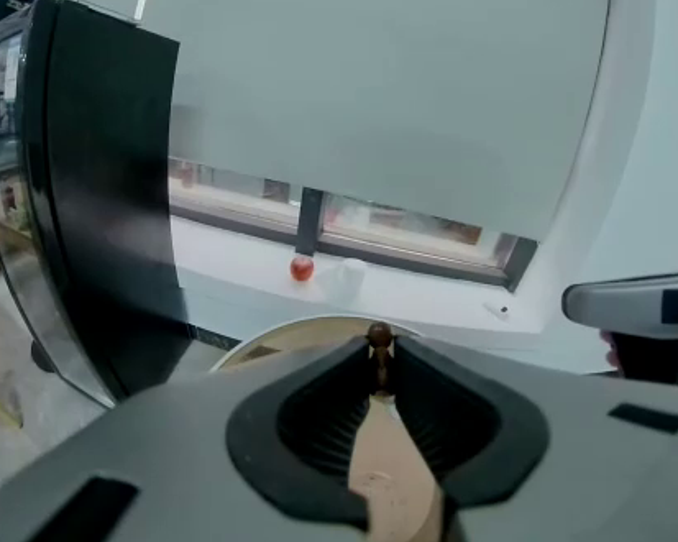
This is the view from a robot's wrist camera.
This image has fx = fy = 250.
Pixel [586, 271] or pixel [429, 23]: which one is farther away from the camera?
Pixel [586, 271].

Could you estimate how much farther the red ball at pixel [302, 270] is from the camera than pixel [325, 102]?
19.0 cm.

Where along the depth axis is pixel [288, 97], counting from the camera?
64.2 cm.

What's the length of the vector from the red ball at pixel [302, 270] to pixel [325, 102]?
53.4 cm.

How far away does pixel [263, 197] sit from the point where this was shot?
110.6 cm.

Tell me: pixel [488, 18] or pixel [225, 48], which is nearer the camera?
Pixel [488, 18].

